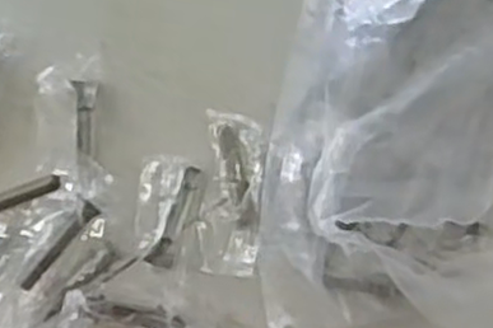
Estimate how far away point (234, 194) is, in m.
0.515
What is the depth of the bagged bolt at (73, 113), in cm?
52.9
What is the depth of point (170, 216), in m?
0.513
